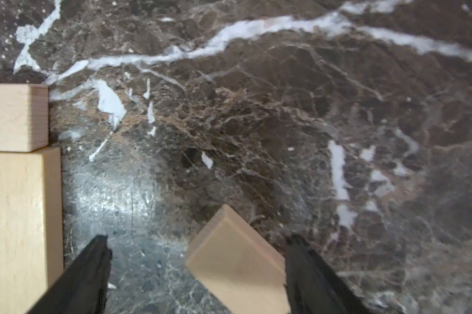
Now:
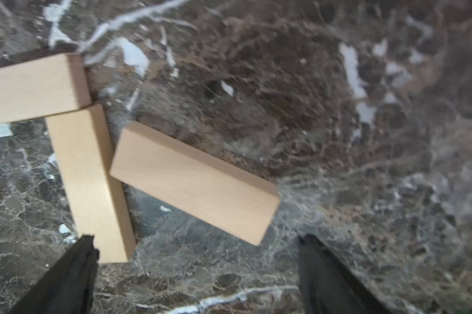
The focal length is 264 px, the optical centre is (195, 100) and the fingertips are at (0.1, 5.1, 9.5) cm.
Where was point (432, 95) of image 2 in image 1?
[411, 211]
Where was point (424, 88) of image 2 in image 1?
[404, 202]
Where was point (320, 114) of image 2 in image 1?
[300, 208]
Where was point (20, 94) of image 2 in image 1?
out of view
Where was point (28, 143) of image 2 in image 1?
out of view
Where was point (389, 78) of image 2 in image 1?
[373, 185]
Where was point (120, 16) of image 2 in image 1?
[104, 57]
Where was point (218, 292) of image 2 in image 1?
out of view
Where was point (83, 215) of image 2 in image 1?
[4, 277]
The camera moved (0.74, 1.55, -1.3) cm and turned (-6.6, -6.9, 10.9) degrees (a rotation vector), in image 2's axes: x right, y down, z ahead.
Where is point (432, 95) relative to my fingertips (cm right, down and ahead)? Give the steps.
In image 1: (411, 211)
Lens distortion: small
With the camera's turn undone = (411, 211) rotated by (6.6, 6.9, -10.9) degrees = (478, 139)
Disparity in x = 478 − 432 = 46 px
Pixels from centre = 478 − 195 = 283 px
Depth = (focal length × move right − pixels from centre × move ahead) / disparity = (264 × 0.74 − 283 × (-1.3)) / 46 = (195.36 − (-367.9)) / 46 = 563.26 / 46 = 12.2 cm
Right of the camera = (x − centre x) × depth / focal length = (432 − 195) × 12.2 / 264 = 11.0 cm
Down from the camera = (y − centre y) × depth / focal length = (95 − 100) × 12.2 / 264 = -0.2 cm
From the fingertips = (right, down, depth) − fingertips = (11.0, -0.2, 12.2) − (0.1, 5.1, 9.5) = (10.9, -5.3, 2.7) cm
Is that point where the fingertips would close? no
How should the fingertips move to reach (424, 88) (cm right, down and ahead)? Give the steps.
In image 1: (404, 202)
Lens distortion: small
With the camera's turn undone = (404, 202) rotated by (6.6, 6.9, -10.9) degrees = (468, 131)
Disparity in x = 468 − 424 = 44 px
Pixels from centre = 468 − 195 = 273 px
Depth = (focal length × move right − pixels from centre × move ahead) / disparity = (264 × 0.74 − 273 × (-1.3)) / 44 = (195.36 − (-354.9)) / 44 = 550.26 / 44 = 12.5 cm
Right of the camera = (x − centre x) × depth / focal length = (424 − 195) × 12.5 / 264 = 10.8 cm
Down from the camera = (y − centre y) × depth / focal length = (88 − 100) × 12.5 / 264 = -0.6 cm
From the fingertips = (right, down, depth) − fingertips = (10.8, -0.6, 12.5) − (0.1, 5.1, 9.5) = (10.7, -5.7, 3.0) cm
Is that point where the fingertips would close? no
